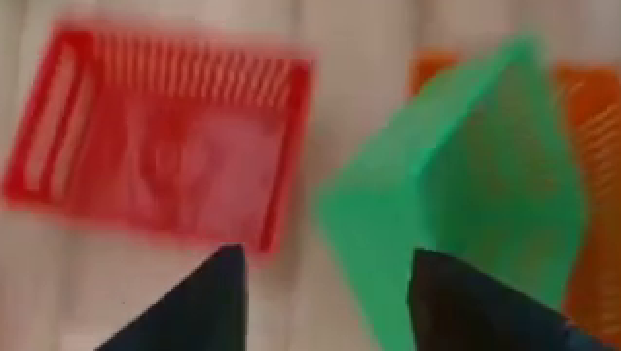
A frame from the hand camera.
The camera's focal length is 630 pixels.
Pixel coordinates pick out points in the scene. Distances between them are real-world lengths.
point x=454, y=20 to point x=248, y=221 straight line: 18.4 cm
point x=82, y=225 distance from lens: 37.5 cm
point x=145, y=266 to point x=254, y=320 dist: 7.2 cm
